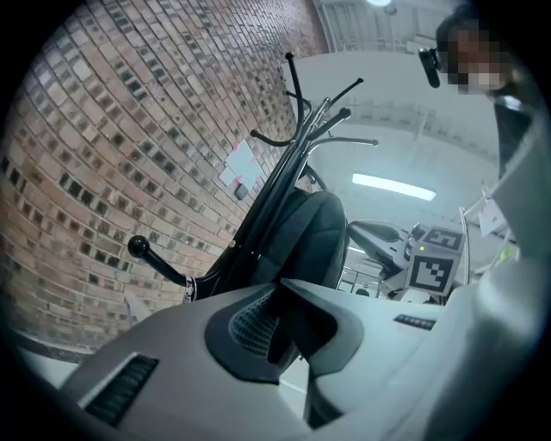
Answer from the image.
(1) At which pixel can you see a backpack, and how far away, in mm?
Solution: (312, 240), 213 mm
